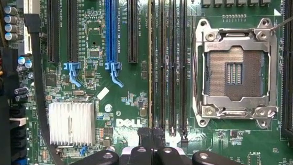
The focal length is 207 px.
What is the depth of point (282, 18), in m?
0.187
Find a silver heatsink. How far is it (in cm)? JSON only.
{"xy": [72, 122], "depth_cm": 20.1}
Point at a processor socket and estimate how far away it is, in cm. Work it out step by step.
Location: (235, 74)
Endpoints: (235, 29), (235, 118)
Span in the image = 118 - 29 = 89 px
Real span: about 8.3 cm
Depth = focal length * real span / span in the image = 207 * 8.3 / 89 = 19.3 cm
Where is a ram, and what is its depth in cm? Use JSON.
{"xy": [150, 53], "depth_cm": 19.6}
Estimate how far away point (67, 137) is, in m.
0.202
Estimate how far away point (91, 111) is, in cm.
20.1
